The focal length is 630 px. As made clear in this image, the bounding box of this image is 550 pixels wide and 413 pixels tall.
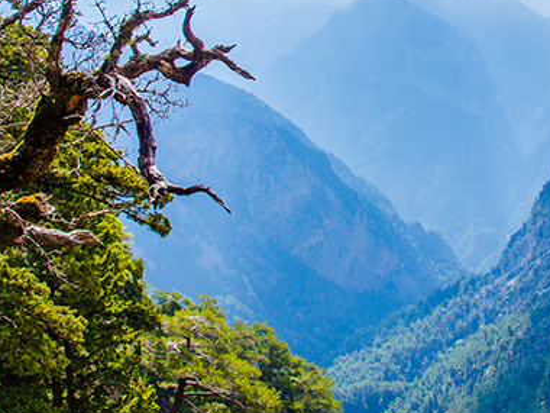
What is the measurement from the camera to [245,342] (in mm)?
50077

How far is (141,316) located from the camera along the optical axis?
26626 mm

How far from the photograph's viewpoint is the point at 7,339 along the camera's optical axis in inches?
768

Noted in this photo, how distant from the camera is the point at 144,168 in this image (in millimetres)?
8729

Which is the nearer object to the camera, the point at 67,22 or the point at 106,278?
the point at 67,22

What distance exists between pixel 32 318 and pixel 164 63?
12.3 m

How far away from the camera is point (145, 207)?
13248 millimetres

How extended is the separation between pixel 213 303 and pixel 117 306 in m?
33.4

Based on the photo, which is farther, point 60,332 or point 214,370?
point 214,370

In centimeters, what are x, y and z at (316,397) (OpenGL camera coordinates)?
(411, -1730, -5911)

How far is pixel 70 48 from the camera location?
10.6 metres

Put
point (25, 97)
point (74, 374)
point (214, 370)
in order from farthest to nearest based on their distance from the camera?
point (214, 370) → point (74, 374) → point (25, 97)

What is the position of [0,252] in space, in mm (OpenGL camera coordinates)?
(-7594, -1231, -19721)

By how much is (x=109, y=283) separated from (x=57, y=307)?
2.14 meters

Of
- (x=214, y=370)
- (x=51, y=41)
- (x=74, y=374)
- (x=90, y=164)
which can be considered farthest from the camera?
(x=214, y=370)

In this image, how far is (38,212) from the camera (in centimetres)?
1017

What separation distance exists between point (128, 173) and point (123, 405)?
1011 cm

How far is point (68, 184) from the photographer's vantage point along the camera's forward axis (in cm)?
1418

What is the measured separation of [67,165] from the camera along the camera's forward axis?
1859 cm

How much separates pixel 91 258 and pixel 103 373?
4.03 m

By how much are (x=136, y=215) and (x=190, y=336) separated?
63.7 feet

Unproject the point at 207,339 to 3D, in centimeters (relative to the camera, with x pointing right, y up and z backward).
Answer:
(-352, -742, -3749)
